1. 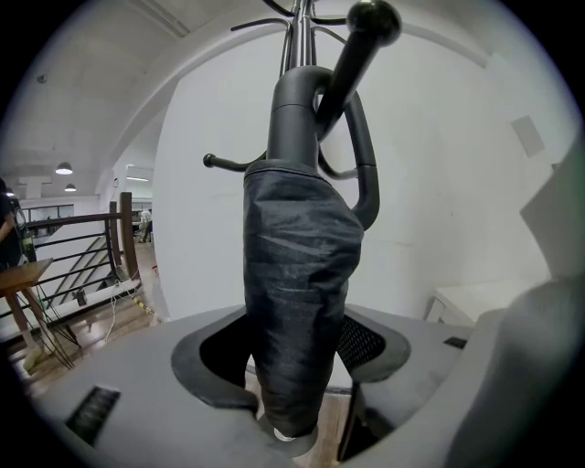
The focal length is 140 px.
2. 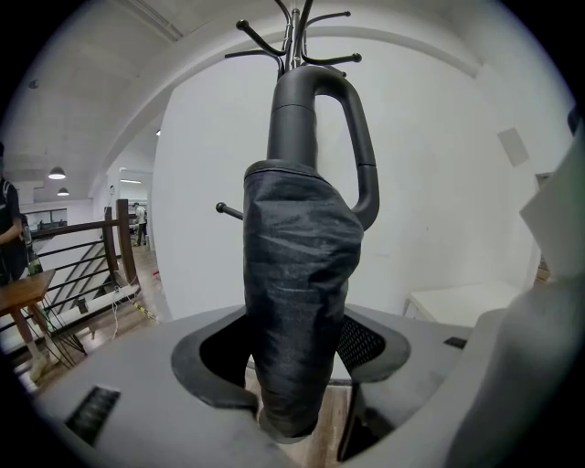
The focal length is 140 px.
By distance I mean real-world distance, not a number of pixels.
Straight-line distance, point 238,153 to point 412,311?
About 106.0 centimeters.
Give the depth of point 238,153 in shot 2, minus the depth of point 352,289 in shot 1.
10.9 centimeters.
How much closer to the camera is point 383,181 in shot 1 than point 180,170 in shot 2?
25.1 centimeters.
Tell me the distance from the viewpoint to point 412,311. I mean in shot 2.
About 45.9 centimeters.
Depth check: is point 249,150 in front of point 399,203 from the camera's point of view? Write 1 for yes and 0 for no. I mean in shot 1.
0
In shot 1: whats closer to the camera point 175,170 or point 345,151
Point 345,151.
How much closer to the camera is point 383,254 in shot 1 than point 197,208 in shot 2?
22.6 centimeters.
